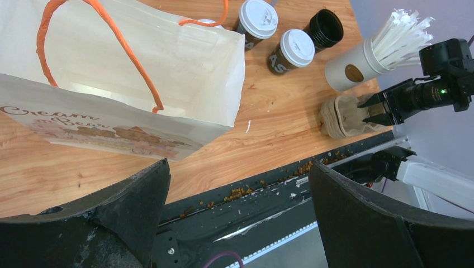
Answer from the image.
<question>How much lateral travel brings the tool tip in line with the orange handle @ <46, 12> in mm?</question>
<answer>left by 104</answer>
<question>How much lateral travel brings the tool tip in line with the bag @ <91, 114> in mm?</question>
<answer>left by 148</answer>
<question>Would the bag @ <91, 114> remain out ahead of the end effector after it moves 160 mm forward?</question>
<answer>no</answer>
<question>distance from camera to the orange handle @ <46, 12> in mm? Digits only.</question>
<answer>129</answer>
